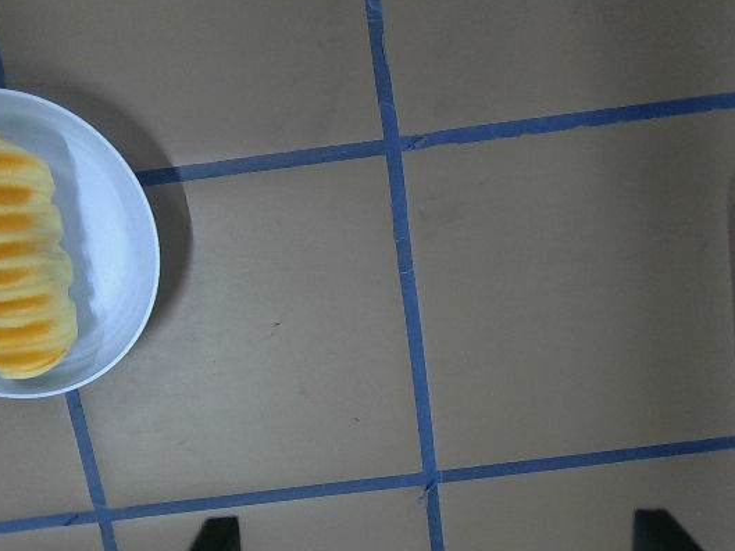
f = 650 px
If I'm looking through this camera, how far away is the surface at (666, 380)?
around 45.0 centimeters
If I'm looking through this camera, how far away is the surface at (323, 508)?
around 47.6 centimeters
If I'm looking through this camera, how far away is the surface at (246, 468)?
around 47.1 centimeters
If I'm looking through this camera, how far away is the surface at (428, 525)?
around 47.7 centimeters
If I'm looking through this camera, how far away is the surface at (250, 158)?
around 42.8 centimeters
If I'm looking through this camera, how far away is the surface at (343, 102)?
around 41.9 centimeters
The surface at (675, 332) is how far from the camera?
around 44.2 centimeters
